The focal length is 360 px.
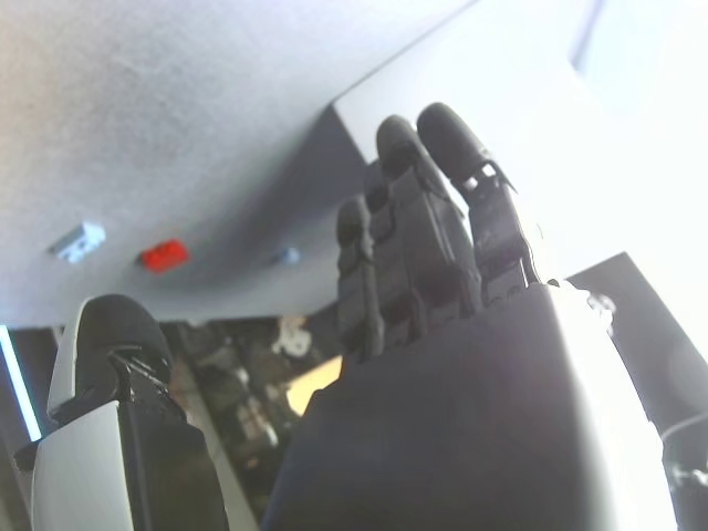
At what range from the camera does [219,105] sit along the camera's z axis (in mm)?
224

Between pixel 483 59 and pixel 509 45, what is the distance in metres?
0.018

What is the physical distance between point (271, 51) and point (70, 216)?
0.174 meters

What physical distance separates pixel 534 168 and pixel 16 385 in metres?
0.685

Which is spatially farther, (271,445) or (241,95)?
(271,445)

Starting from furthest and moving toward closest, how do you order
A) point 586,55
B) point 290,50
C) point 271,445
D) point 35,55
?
1. point 271,445
2. point 586,55
3. point 290,50
4. point 35,55

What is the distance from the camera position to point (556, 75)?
0.234 meters

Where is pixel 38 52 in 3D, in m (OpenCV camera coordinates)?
(-0.144, -0.098, 0.148)

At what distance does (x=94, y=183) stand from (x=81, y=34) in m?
0.102

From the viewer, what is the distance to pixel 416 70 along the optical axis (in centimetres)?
25.5

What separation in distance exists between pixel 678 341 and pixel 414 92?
20.99 inches

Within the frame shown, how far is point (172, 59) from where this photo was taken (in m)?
0.182

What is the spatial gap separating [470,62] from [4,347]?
68.0cm

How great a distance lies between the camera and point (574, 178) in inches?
8.91

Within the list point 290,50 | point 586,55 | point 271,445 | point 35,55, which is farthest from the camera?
point 271,445

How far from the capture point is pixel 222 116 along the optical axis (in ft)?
0.763

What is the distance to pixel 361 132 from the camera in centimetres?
26.1

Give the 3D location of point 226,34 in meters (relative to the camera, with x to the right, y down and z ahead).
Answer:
(-0.078, -0.127, 0.185)

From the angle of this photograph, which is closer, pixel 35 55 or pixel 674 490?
pixel 35 55

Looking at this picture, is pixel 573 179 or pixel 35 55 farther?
pixel 573 179

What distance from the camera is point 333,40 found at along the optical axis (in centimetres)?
22.2

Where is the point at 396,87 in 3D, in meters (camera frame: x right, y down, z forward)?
(0.013, -0.138, 0.258)

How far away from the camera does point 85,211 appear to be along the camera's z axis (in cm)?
24.5
